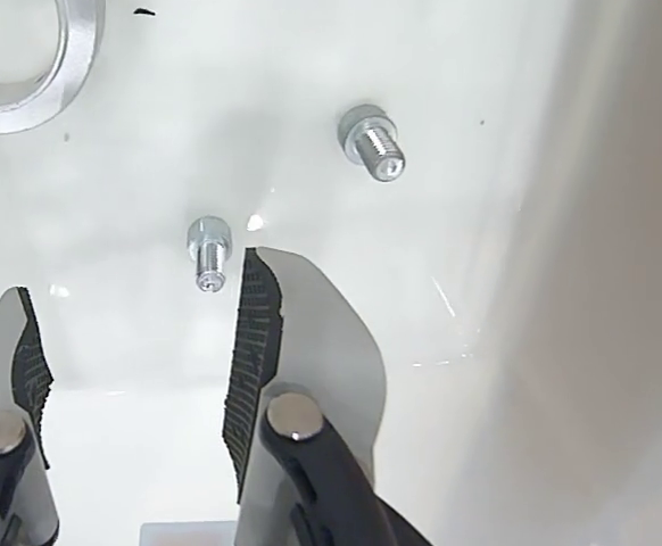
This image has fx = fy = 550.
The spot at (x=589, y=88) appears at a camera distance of 6 inches.
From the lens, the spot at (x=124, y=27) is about 4 inches away.
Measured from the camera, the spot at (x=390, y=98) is 5 inches away.
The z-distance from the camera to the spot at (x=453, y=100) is 6 inches.
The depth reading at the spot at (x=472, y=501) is 7 inches.
